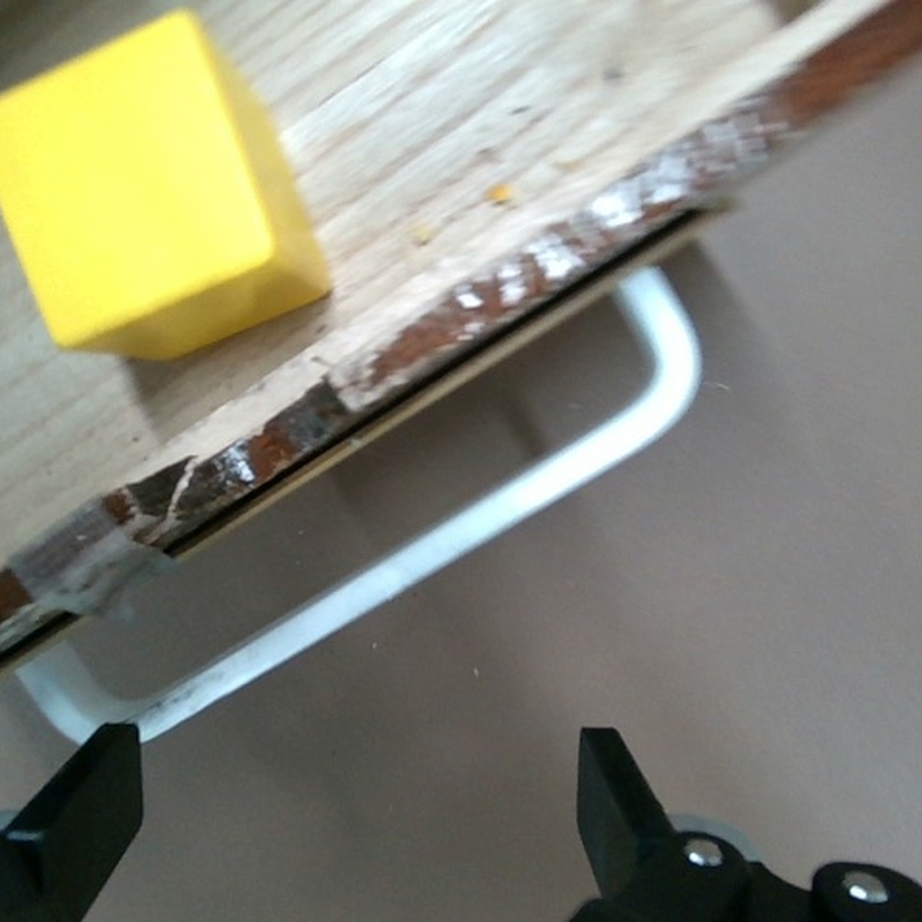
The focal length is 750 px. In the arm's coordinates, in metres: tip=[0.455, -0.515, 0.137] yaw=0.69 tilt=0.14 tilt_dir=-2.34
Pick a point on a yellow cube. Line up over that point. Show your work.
Yellow cube: at (143, 181)
Where the gripper would land: (435, 581)
Gap right in the picture ≈ -0.036 m
Gap up in the picture ≈ 0.119 m
Picture right, in the arm's axes = (cos(yaw), sin(yaw)) = (cos(0.69), sin(0.69)) = (0.771, 0.637)
Picture up, in the arm's axes = (-sin(yaw), cos(yaw)) = (-0.637, 0.771)
Move = gap right × picture right + gap up × picture up = -0.036 × (0.771, 0.637) + 0.119 × (-0.637, 0.771) = (-0.104, 0.069) m
Target = tip + move = (0.455, -0.515) + (-0.104, 0.069) = (0.351, -0.446) m
Distance to move = √((-0.104)² + 0.069²) = 0.125 m
Lined up to begin with (within 0.02 m)? 0.125 ≥ 0.02, so no
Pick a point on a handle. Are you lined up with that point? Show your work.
Handle: at (559, 473)
Where the gripper would land: (435, 581)
Gap right in the picture ≈ 0.042 m
Gap up in the picture ≈ 0.061 m
Picture right, in the arm's axes = (cos(yaw), sin(yaw)) = (cos(0.69), sin(0.69)) = (0.771, 0.637)
Picture up, in the arm's axes = (-sin(yaw), cos(yaw)) = (-0.637, 0.771)
Move = gap right × picture right + gap up × picture up = 0.042 × (0.771, 0.637) + 0.061 × (-0.637, 0.771) = (-0.006, 0.074) m
Target = tip + move = (0.455, -0.515) + (-0.006, 0.074) = (0.449, -0.441) m
Distance to move = √((-0.006)² + 0.074²) = 0.074 m
Lined up (within 0.02 m)? 0.074 ≥ 0.02, so no
